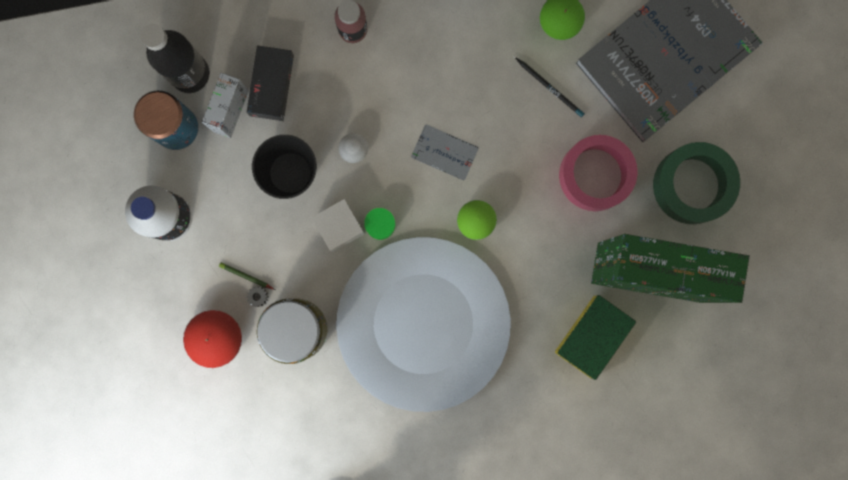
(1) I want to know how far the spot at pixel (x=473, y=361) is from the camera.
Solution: 5.3 feet.
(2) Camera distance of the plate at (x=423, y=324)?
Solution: 5.3 feet.
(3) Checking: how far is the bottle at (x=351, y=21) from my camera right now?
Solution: 5.1 feet.
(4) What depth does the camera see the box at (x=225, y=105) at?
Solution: 5.1 feet.
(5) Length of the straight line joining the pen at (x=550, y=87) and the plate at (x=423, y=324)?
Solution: 1.3 feet.
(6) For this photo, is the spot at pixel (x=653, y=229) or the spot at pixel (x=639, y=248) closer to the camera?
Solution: The spot at pixel (x=639, y=248).
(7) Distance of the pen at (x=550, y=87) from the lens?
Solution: 5.4 feet.
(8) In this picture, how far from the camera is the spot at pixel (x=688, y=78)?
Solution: 5.3 feet.
